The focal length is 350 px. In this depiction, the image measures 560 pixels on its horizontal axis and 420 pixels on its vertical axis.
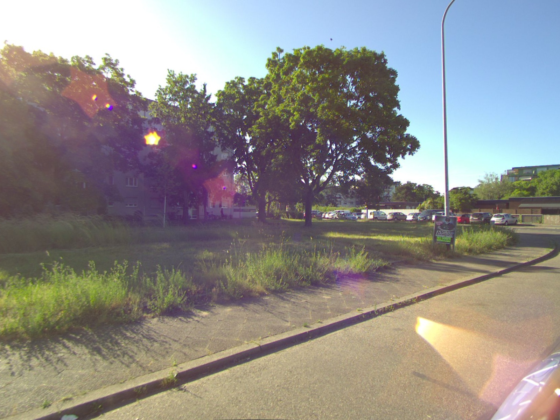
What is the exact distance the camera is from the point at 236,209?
234 feet

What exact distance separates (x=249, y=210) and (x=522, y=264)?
5738 cm

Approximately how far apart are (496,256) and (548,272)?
2698 mm

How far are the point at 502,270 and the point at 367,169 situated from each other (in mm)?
14681

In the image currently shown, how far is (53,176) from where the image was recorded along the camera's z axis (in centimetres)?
2369

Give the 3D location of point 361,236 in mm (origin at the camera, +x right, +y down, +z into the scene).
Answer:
(4037, 1253, 17755)

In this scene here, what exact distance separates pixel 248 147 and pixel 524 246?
32.0m

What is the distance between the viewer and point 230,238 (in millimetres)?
14816

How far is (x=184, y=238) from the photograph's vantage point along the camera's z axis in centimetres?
1389

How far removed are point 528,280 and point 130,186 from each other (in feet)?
149

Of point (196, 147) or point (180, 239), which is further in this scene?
point (196, 147)

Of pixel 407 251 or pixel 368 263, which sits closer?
pixel 368 263

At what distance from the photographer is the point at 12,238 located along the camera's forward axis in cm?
1029

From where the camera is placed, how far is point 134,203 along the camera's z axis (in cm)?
4616

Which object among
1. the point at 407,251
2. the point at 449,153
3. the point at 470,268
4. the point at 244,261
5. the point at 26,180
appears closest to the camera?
the point at 244,261

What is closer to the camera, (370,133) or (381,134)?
(381,134)

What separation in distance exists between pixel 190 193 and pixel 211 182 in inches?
125

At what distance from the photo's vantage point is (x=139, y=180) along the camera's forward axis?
46.4 meters

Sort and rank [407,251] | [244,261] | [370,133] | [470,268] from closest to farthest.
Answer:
1. [244,261]
2. [470,268]
3. [407,251]
4. [370,133]

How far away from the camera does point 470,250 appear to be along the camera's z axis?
12.8 meters

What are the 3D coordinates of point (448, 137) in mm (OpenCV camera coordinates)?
(5635, -2348, 12051)

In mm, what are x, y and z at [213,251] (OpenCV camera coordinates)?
(-1943, 1157, 10051)

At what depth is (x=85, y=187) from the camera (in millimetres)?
26108
